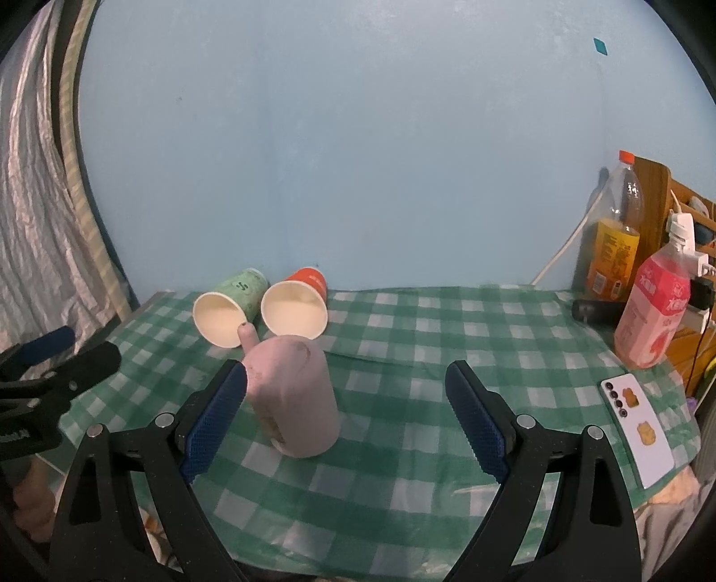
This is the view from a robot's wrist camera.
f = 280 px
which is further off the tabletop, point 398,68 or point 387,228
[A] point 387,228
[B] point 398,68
[B] point 398,68
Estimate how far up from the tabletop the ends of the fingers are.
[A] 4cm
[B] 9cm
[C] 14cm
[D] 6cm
[C] 14cm
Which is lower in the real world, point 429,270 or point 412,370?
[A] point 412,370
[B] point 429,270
[A] point 412,370
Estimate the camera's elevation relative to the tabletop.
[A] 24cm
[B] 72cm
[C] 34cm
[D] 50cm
[A] 24cm
